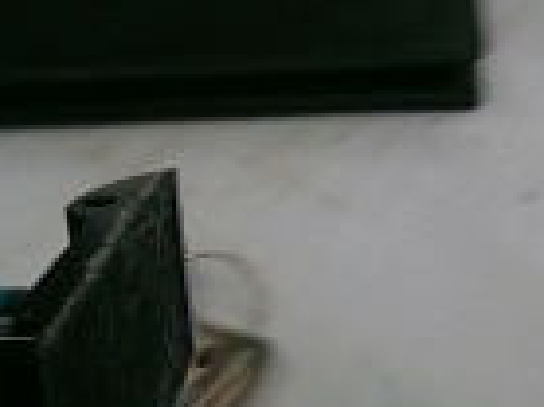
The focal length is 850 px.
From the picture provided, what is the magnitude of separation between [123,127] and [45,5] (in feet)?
0.115

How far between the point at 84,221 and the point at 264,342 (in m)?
0.073

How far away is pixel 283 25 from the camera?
0.660 feet

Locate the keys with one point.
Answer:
[205,373]

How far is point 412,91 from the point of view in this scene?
0.198m

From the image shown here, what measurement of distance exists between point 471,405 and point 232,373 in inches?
1.77

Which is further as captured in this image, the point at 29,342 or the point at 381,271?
the point at 381,271

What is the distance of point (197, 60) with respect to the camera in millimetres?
197

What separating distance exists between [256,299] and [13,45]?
0.087 m

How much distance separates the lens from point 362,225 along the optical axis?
18.1 centimetres

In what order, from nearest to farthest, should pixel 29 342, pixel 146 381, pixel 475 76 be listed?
pixel 29 342 → pixel 146 381 → pixel 475 76

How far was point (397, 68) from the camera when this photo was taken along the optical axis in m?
0.202

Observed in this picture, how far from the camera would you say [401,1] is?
201mm

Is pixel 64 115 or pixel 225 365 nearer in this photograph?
pixel 225 365

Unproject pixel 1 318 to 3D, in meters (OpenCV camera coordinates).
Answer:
(-0.023, 0.010, 0.078)

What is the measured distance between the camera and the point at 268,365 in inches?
6.33

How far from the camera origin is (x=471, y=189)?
0.183 m

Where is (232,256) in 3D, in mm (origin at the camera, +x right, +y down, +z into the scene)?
(-8, 11, 180)
